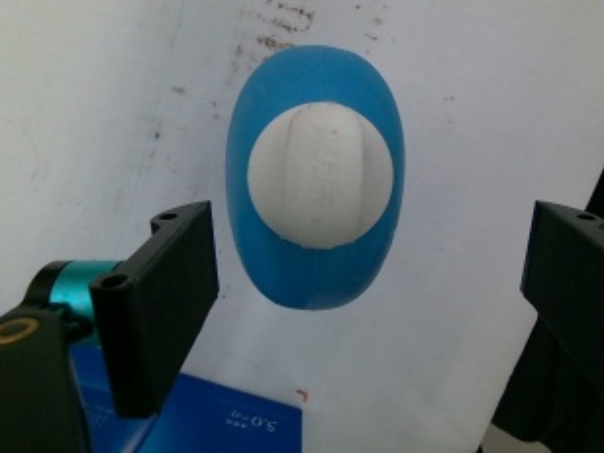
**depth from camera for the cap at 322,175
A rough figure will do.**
~9cm.

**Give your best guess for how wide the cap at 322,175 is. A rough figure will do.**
~3cm.

